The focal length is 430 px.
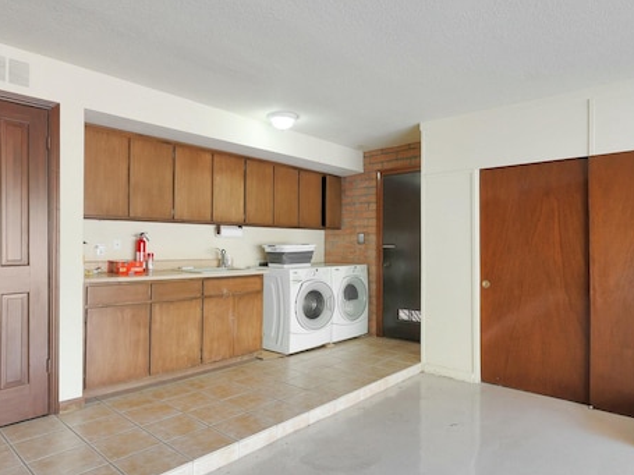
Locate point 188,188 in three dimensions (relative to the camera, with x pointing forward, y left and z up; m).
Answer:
(4.11, 1.21, 0.46)

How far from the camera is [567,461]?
2.43 meters

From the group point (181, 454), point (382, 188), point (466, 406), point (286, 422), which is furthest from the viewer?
point (382, 188)

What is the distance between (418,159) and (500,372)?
8.05 ft

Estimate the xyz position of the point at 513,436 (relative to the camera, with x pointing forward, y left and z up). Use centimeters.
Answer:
(276, -128, -130)

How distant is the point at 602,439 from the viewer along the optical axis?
8.90 ft

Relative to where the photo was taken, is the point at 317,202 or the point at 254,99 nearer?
the point at 254,99

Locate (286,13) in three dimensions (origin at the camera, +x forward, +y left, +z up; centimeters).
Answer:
(225, 16, 115)

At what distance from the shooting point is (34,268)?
2.85m

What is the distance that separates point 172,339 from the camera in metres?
3.63

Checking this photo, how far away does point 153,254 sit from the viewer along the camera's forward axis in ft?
13.6

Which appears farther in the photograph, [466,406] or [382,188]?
[382,188]

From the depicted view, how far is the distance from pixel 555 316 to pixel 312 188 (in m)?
3.05

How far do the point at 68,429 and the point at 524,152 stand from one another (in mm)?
3886

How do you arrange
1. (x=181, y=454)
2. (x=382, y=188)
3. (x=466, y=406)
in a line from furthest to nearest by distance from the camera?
(x=382, y=188) > (x=466, y=406) > (x=181, y=454)

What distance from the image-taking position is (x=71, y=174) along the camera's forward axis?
118 inches

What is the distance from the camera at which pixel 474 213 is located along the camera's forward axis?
152 inches

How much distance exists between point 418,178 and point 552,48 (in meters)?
2.43

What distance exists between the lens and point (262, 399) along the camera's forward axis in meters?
3.19

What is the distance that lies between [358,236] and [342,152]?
42.8 inches

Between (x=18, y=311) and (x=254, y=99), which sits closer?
(x=18, y=311)

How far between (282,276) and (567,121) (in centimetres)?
285

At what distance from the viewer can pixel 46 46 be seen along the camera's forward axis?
271 cm
